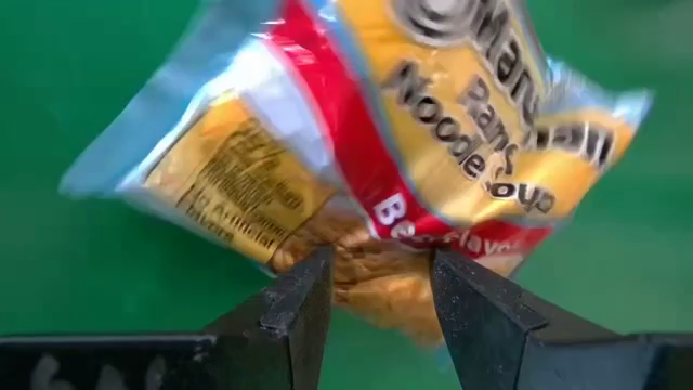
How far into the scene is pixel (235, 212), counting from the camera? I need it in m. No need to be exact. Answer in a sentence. Seen from the camera, pixel (235, 212) lies at a depth of 0.09 m.
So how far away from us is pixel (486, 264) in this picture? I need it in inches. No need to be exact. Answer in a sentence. Pixel (486, 264) has a depth from the camera of 4 in.
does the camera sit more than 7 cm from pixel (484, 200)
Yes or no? yes
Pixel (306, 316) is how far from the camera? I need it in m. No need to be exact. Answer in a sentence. Pixel (306, 316) lies at roughly 0.07 m from the camera.
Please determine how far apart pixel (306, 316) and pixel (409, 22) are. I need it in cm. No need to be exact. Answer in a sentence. The distance separating pixel (306, 316) and pixel (409, 22) is roughly 7 cm.
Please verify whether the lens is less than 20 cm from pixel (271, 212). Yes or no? yes
